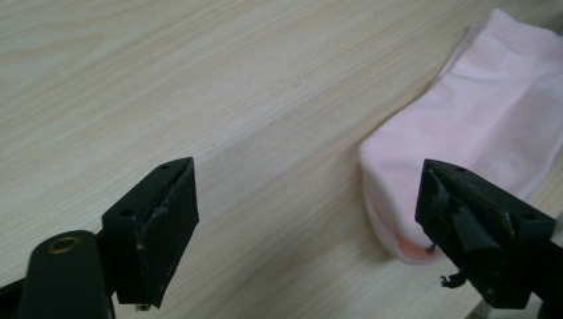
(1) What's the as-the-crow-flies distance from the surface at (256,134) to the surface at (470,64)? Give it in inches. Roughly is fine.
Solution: About 6 inches.
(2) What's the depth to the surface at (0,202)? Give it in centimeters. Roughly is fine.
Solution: 14 centimeters or so.
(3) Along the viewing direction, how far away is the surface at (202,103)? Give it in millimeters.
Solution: Looks like 162 millimeters.
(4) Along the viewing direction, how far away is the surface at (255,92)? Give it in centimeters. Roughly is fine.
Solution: Close to 17 centimeters.
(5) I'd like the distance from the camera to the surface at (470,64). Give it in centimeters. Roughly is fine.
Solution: 19 centimeters, roughly.
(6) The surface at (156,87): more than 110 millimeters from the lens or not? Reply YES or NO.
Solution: YES
